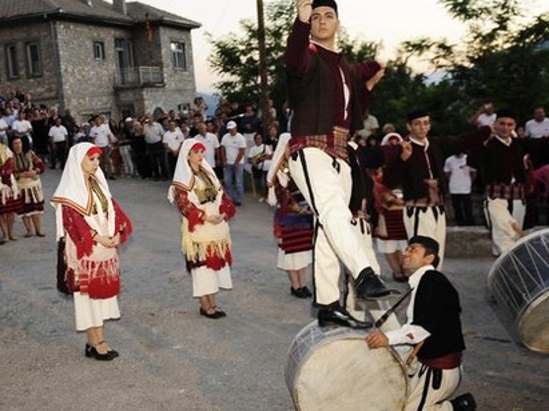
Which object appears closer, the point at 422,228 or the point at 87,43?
the point at 422,228

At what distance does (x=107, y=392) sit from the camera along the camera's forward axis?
5724 millimetres

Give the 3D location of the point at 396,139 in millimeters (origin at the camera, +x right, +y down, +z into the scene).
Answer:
(1649, -897, 8953)

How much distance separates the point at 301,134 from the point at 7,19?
35.5m

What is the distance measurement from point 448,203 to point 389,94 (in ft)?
37.0

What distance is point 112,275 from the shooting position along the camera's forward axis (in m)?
6.51

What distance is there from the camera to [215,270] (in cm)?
785

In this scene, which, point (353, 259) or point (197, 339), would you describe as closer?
point (353, 259)

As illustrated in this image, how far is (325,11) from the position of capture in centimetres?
436

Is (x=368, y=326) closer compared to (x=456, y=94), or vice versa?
(x=368, y=326)

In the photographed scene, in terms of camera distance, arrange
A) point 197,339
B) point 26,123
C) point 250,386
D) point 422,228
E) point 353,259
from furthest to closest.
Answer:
point 26,123, point 422,228, point 197,339, point 250,386, point 353,259

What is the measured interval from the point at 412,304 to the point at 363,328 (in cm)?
43

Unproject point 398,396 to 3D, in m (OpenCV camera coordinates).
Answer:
(0.84, 1.29, 4.44)

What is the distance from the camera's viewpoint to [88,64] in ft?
123

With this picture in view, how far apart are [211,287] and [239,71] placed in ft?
81.1

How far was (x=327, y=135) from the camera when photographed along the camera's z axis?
4.40 meters

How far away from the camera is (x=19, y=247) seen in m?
12.2

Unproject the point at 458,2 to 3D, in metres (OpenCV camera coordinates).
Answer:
(4.52, -4.99, 16.22)

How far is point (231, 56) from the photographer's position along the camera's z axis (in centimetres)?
3131

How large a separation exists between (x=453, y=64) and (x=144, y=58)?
28.8 metres

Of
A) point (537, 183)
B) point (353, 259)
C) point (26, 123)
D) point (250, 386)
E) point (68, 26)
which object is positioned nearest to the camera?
point (353, 259)

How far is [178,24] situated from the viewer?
42875 millimetres

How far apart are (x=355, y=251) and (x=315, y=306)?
58 centimetres
